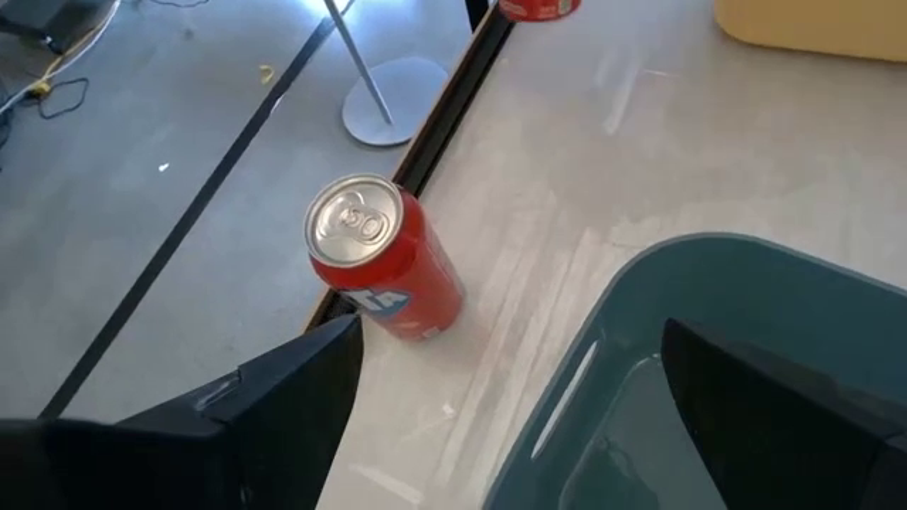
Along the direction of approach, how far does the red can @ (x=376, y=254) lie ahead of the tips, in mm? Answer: around 116 mm
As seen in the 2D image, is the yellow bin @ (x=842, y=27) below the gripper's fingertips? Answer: no
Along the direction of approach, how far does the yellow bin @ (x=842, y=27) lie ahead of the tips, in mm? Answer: around 269 mm
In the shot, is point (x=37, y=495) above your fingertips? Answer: no
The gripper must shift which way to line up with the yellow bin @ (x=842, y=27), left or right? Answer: right
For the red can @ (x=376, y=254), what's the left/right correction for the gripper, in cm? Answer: 5.1 cm to the left
